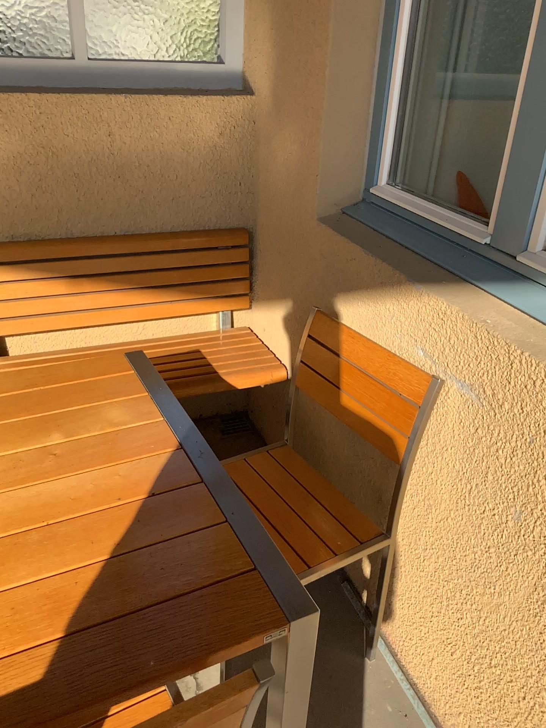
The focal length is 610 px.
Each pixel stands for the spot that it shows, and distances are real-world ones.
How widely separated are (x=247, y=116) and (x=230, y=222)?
0.38m

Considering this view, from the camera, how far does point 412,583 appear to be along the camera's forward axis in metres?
1.52

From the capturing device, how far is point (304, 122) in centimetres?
177

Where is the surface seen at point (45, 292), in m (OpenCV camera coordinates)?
(-0.78, -0.24, 2.07)

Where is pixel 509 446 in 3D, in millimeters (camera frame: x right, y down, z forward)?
(431, 155, 1116)

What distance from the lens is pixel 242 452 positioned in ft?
7.82

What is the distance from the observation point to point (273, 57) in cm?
193

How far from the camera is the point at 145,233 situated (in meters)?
2.18

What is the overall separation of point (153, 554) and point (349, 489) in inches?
36.9

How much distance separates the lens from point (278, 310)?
2141 millimetres

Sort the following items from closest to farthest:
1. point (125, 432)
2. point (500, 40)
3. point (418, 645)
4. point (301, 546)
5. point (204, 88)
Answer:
point (125, 432), point (301, 546), point (418, 645), point (500, 40), point (204, 88)

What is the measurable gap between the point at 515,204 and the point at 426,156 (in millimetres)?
795

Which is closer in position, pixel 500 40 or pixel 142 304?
pixel 500 40

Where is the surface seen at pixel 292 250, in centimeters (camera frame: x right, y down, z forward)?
(6, -36, 196)

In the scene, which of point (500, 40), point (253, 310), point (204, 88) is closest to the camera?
point (500, 40)

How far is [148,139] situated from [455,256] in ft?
3.84

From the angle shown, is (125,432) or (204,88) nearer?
(125,432)

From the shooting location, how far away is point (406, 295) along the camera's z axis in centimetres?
137

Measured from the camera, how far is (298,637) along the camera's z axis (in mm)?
928

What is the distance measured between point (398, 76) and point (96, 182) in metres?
1.03

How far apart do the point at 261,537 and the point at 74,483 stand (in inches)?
13.9

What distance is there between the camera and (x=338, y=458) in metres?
1.83
